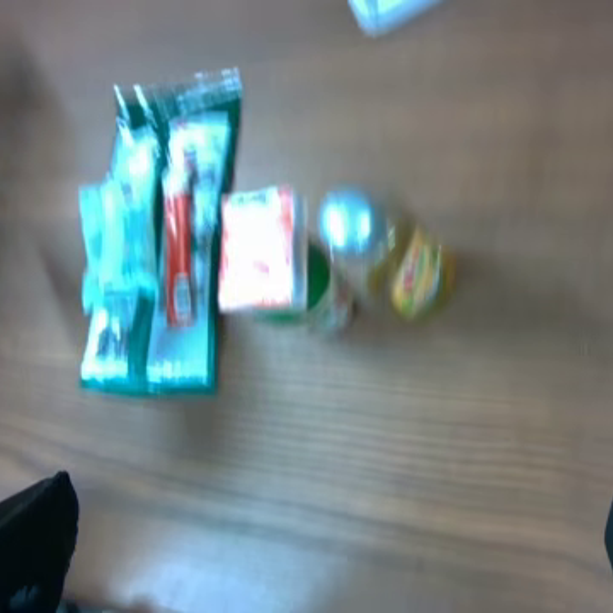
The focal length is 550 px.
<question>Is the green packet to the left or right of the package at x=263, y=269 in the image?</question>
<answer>Left</answer>
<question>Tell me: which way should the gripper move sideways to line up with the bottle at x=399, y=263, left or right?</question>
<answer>Right</answer>
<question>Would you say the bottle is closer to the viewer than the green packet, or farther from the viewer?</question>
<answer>Closer</answer>
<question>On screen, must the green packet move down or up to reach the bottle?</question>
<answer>Up</answer>
